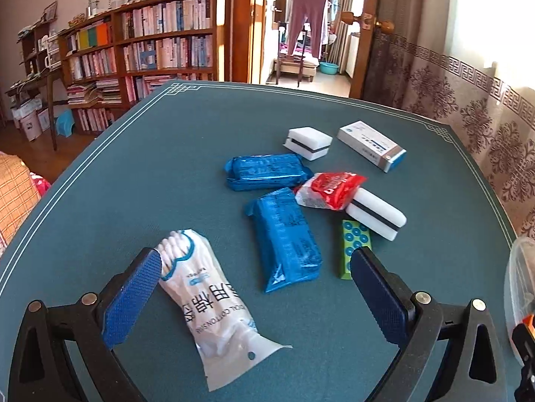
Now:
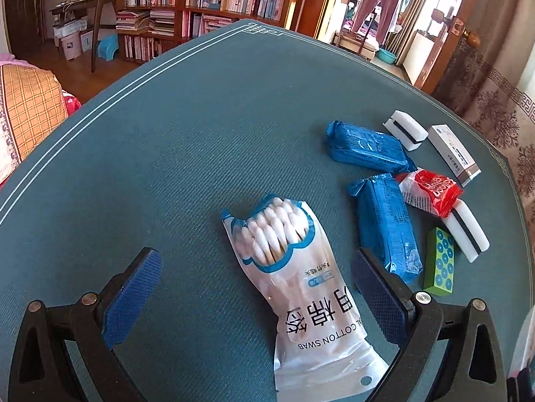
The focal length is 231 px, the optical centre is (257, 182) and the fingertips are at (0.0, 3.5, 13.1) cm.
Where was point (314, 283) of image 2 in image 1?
[194, 283]
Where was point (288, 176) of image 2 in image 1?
[198, 212]
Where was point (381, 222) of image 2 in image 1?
[270, 230]
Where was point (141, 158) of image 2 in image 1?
[96, 224]
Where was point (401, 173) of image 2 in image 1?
[300, 183]
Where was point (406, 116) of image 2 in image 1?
[303, 131]
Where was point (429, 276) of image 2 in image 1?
[342, 264]
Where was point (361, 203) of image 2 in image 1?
[256, 219]
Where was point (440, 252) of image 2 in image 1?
[350, 240]
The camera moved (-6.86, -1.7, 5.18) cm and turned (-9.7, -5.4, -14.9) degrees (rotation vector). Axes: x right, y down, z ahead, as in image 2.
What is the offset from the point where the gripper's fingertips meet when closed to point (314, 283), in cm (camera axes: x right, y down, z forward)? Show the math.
In image 1: (194, 283)
Lens distortion: too large to triangulate
Estimated depth ≈ 10.1 cm
Right of the camera ≈ 2.7 cm
Down from the camera ≈ 4.9 cm
Offset = (right, down, depth) − fingertips = (2.7, 4.9, 10.1) − (0.0, 3.5, 13.1) = (2.7, 1.4, -3.0) cm
Would closing now pinch that exact spot? maybe
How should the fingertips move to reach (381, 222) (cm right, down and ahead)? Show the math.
In image 1: (270, 230)
Lens distortion: too large to triangulate
Estimated depth ≈ 15.1 cm
Right of the camera ≈ 9.1 cm
Down from the camera ≈ 2.9 cm
Offset = (right, down, depth) − fingertips = (9.1, 2.9, 15.1) − (0.0, 3.5, 13.1) = (9.1, -0.6, 2.0) cm
Would closing now pinch that exact spot? no
